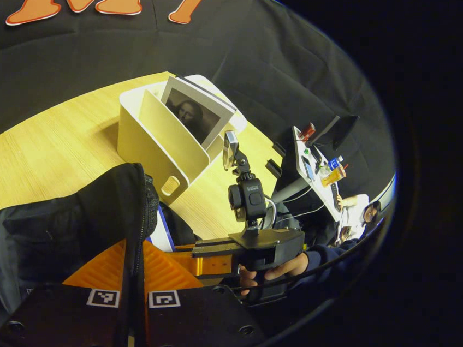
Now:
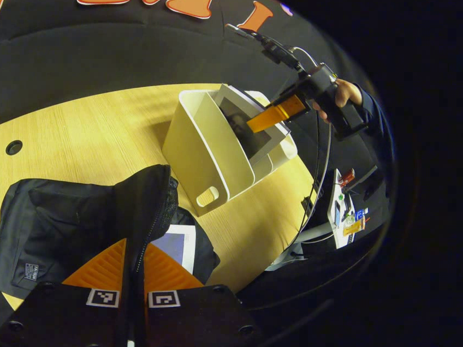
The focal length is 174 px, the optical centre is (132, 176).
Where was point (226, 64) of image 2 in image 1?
[162, 53]
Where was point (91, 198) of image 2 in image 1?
[59, 212]
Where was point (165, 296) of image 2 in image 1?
on the gripper
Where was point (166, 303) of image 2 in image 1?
on the gripper
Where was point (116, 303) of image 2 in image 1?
on the gripper
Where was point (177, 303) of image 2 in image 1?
on the gripper
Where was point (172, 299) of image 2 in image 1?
on the gripper
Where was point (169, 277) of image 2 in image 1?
on the gripper
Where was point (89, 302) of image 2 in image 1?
on the gripper
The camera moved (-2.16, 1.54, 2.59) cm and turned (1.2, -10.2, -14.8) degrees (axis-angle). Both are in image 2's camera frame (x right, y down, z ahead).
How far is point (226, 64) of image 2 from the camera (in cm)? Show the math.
Same point in image 1: (162, 53)
Lens distortion: too large to triangulate
Estimated depth ≈ 48.3 cm
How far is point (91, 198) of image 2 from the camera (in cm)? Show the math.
Same point in image 1: (59, 212)
Lens distortion: too large to triangulate
Estimated depth ≈ 31.0 cm
